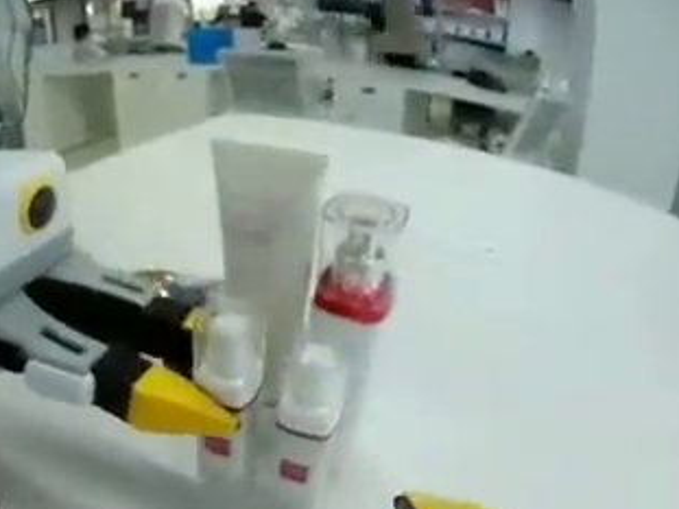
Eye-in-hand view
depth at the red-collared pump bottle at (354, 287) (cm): 21.9
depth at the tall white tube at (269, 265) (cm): 23.9
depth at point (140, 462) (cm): 25.3
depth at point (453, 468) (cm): 28.7
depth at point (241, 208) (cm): 23.2
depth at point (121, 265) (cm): 46.9
